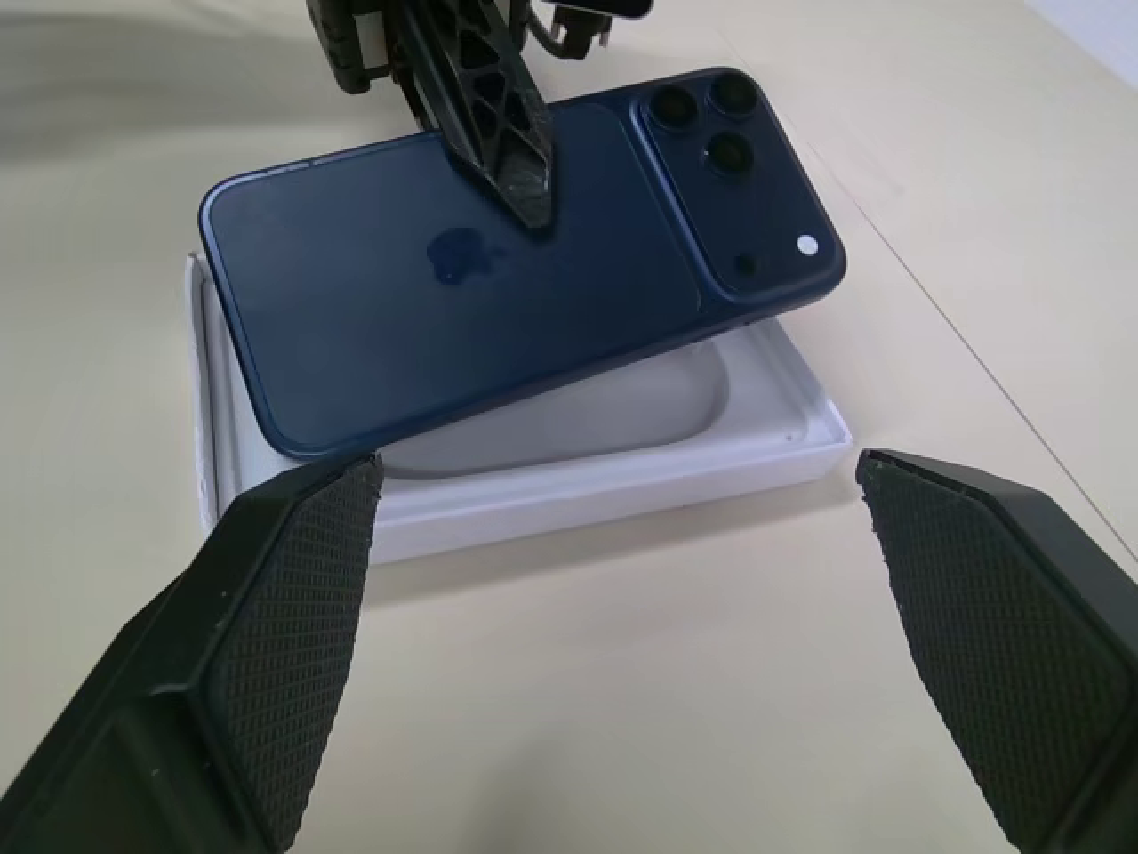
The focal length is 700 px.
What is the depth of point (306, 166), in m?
0.17
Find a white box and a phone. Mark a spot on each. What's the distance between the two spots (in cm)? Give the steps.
White box: pixel (724, 417), depth ~ 20.5 cm
Phone: pixel (393, 306), depth ~ 16.0 cm
Gap across the image ~ 8.9 cm
Depth gap = 20.5 - 16.0 = 4.5 cm
Straight-line distance = sqrt(gap across the image**2 + depth gap**2) = sqrt(8.9**2 + 4.5**2) = 10.0 cm
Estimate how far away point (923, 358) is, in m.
0.26
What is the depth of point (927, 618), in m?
0.08
